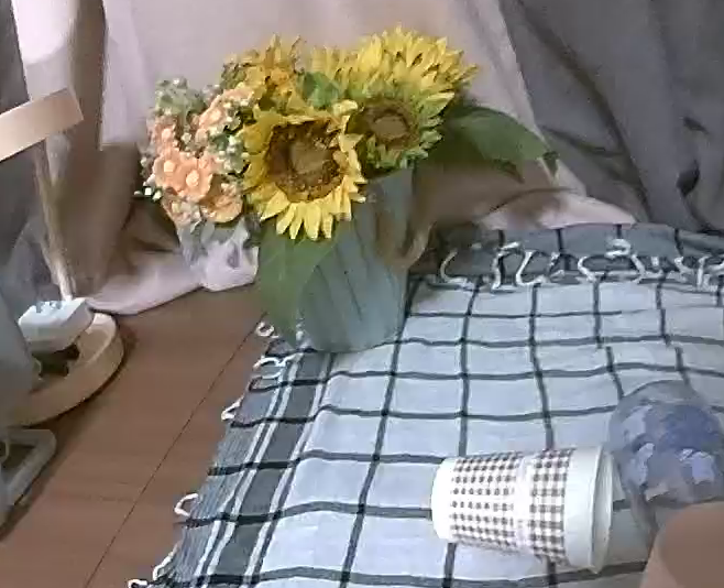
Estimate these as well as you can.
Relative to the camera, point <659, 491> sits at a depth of 32.2 centimeters.
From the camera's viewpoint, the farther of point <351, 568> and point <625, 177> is point <625, 177>.
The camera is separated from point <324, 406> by 52.9 centimeters.
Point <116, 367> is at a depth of 66.7 centimeters.
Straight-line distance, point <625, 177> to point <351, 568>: 51.9 centimeters.
